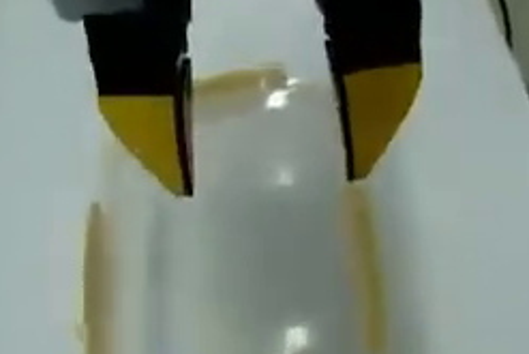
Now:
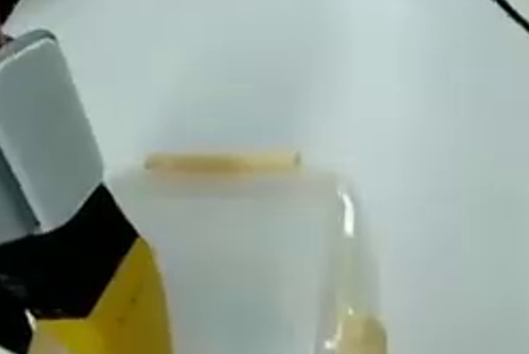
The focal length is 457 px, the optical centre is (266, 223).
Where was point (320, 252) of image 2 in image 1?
[296, 157]
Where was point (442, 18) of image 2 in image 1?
out of view
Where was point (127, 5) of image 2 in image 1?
out of view
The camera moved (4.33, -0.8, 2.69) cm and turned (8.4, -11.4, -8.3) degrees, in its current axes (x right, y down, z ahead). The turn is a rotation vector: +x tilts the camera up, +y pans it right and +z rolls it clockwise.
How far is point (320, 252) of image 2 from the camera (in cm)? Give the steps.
Same point in image 1: (296, 157)
Lens distortion: small
With the camera's turn undone = (296, 157) rotated by (-8.4, 11.4, 8.3) degrees = (394, 235)
Parallax in x = 394 - 320 = 74 px
Pixels from centre = 394 - 266 = 128 px
Depth = (focal length * move right - pixels from centre * move ahead) / parallax = (457 * 4.33 - 128 * 2.69) / 74 = (1978.81 - 344.32) / 74 = 1634.49 / 74 = 22.1 cm
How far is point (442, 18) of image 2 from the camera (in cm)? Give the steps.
Same point in image 1: out of view, so can't triangulate
Estimated depth: about 28.9 cm
